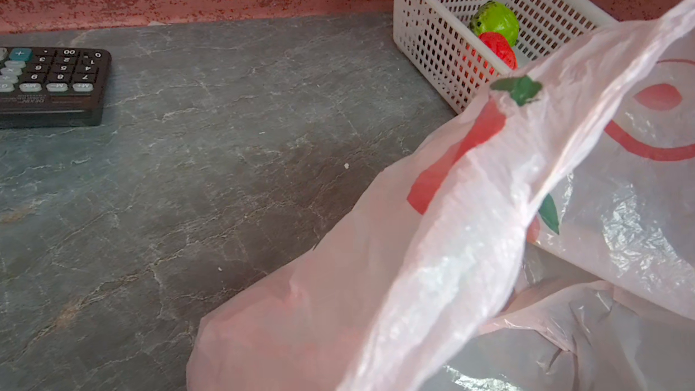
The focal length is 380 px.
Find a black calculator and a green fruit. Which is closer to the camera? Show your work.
Black calculator: at (24, 86), depth ≈ 35.1 cm
Green fruit: at (493, 19), depth ≈ 52.8 cm
Compare the depths: 35.1 < 52.8
Closer to the camera: black calculator
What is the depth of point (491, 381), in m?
0.289
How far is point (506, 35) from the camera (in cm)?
52.6
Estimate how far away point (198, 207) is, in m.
0.342
